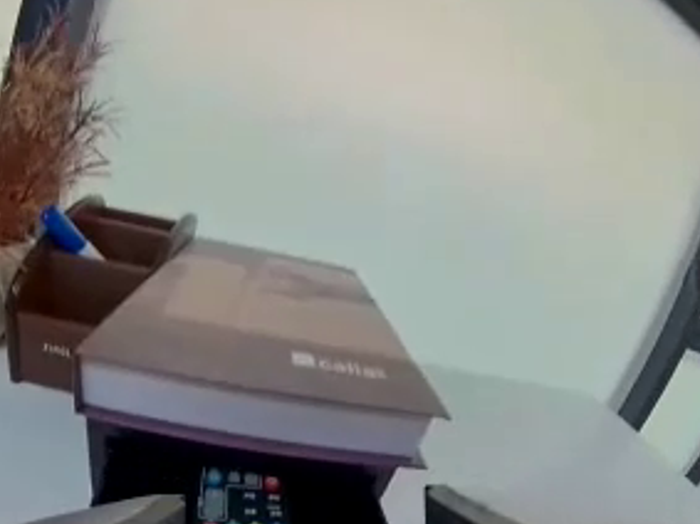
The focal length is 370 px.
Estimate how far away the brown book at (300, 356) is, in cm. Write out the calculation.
Physical size: about 17.6 cm
Edge pixels: (103, 320), (429, 381)
Size in pixels = sqrt((429 - 103)^2 + (381 - 320)^2) = 332 px
Distance from the camera = focal length * physical size / size in pixels = 370 * 17.6 / 332 = 19.6 cm
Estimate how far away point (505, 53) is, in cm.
62.9
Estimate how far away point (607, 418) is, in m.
0.467
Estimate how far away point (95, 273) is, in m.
0.261
